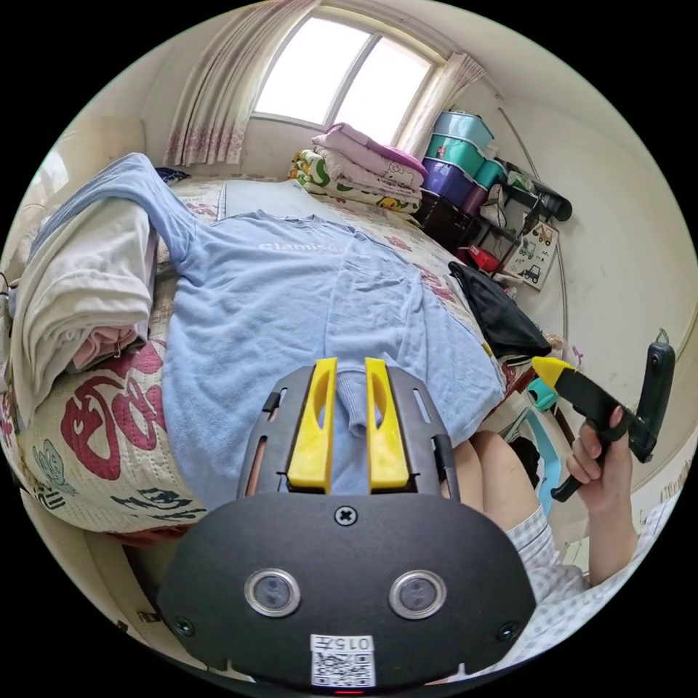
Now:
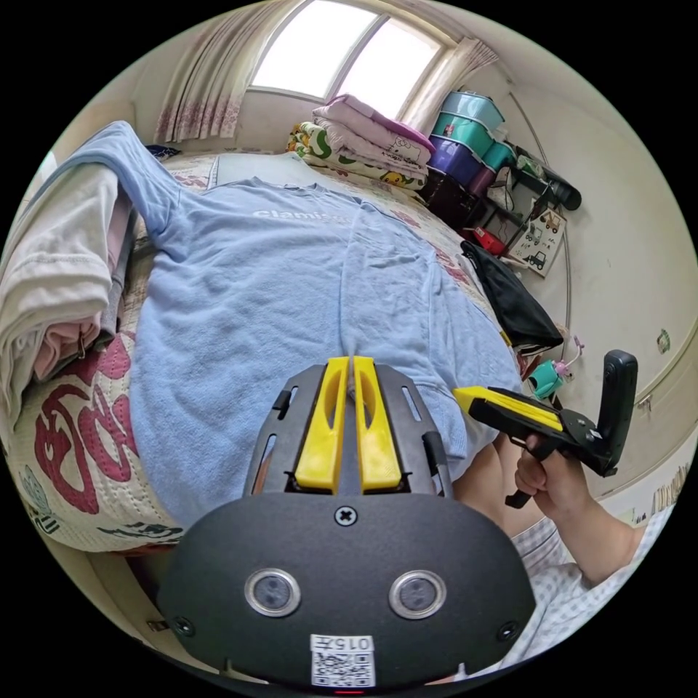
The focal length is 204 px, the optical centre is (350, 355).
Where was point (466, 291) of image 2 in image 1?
[450, 308]
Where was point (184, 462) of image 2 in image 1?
[202, 432]
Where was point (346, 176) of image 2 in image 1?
[344, 203]
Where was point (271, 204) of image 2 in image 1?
[274, 237]
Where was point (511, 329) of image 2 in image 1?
[495, 341]
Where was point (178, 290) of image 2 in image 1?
[200, 309]
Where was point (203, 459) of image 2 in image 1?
[218, 431]
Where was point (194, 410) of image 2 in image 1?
[213, 395]
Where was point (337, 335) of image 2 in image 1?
[323, 346]
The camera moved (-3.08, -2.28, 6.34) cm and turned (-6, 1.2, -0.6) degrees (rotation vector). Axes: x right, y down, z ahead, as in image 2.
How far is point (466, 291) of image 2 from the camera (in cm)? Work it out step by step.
In image 1: (450, 308)
Lens distortion: too large to triangulate
Depth ≈ 58.5 cm
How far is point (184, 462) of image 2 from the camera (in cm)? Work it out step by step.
In image 1: (202, 432)
Lens distortion: too large to triangulate
Depth ≈ 11.7 cm
